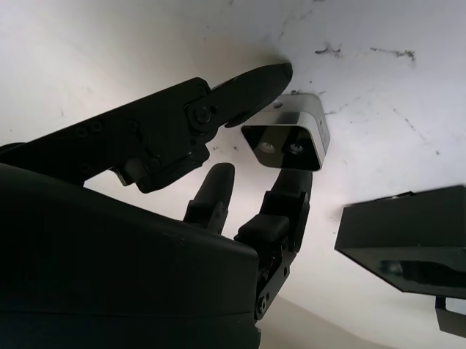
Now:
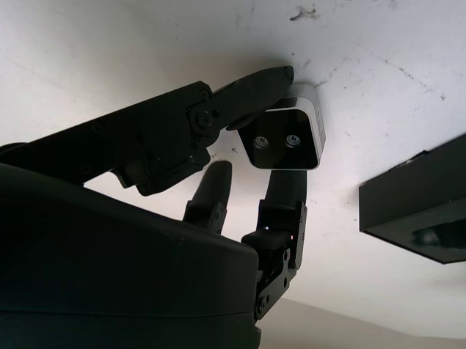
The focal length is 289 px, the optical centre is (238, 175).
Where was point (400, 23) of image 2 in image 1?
[414, 82]
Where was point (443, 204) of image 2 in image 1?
[413, 246]
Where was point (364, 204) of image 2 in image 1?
[344, 225]
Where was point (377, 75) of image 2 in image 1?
[383, 119]
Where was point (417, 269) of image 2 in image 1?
[380, 286]
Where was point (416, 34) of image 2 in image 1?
[426, 95]
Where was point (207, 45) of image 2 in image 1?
[232, 53]
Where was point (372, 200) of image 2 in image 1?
[352, 224]
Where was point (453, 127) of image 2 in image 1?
[440, 179]
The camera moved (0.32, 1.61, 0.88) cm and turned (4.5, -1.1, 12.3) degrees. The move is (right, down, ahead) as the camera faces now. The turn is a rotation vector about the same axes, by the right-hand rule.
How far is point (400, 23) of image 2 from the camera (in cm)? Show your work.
Match in image 1: (414, 82)
Lens distortion: small
With the camera's turn undone = (414, 82) rotated by (-4.5, 1.1, -12.3) degrees = (396, 70)
Disparity in y = 70 - 23 = 47 px
Pixels from centre = 70 - 175 = -105 px
Depth = (focal length · move down - pixels from centre · move ahead) / disparity = (289 · 1.61 - (-105) · 0.88) / 47 = (465.29 - (-92.4)) / 47 = 557.69 / 47 = 11.9 cm
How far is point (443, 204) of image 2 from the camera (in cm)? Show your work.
Match in image 1: (413, 246)
Lens distortion: small
With the camera's turn undone = (413, 246) rotated by (-4.5, 1.1, -12.3) degrees = (438, 230)
Disparity in y = 230 - 204 = 26 px
Pixels from centre = 230 - 175 = 55 px
Depth = (focal length · move down - pixels from centre · move ahead) / disparity = (289 · 1.61 - 55 · 0.88) / 26 = (465.29 - 48.4) / 26 = 416.89 / 26 = 16.0 cm
